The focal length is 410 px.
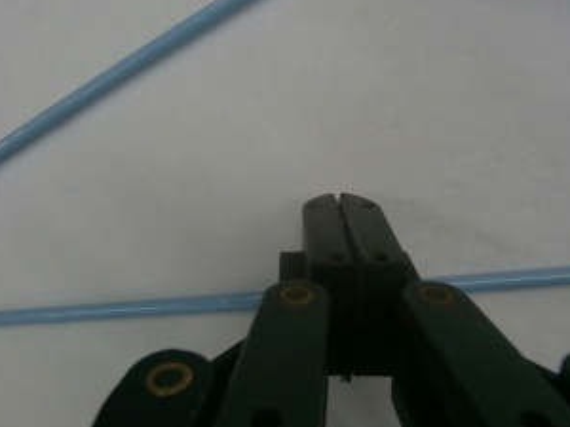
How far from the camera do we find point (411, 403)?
0.068 m

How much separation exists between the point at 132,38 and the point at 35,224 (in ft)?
0.224

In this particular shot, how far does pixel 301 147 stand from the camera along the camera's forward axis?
11.8 cm

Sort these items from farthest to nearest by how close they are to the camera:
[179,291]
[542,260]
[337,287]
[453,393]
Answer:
[179,291], [542,260], [337,287], [453,393]

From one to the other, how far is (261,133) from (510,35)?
7.4 cm

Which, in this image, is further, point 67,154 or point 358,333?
point 67,154

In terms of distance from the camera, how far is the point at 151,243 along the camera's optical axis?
12.6 centimetres

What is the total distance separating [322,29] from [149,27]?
0.057 metres

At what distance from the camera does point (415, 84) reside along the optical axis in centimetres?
11.3

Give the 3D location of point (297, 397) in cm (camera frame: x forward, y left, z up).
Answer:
(4.8, -0.1, -2.2)

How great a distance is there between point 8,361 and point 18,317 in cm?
1.5

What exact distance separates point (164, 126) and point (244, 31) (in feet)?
0.125

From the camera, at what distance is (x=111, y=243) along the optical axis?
0.129 metres

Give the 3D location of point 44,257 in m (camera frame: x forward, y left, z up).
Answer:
(0.134, 0.077, -0.014)

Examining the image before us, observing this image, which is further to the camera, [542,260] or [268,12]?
[268,12]

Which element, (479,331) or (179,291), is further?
(179,291)

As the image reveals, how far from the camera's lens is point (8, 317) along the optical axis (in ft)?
0.438

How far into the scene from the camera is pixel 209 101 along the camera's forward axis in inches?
4.98

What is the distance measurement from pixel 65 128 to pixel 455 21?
12.4 cm

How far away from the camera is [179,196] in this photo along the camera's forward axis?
12.5 centimetres

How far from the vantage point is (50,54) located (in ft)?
0.465

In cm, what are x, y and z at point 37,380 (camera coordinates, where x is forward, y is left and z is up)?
(13.2, 7.8, -5.3)

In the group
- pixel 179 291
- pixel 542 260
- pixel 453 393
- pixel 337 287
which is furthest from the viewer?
pixel 179 291
